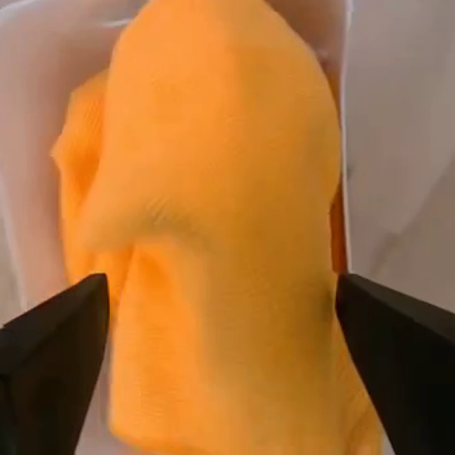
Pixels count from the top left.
Question: Say how the jaws should travel, in their own frame, to arrive at the crumpled orange microfiber towel at (208,198). A rough figure will do.
Answer: left: 0 cm; up: 2 cm; forward: 2 cm

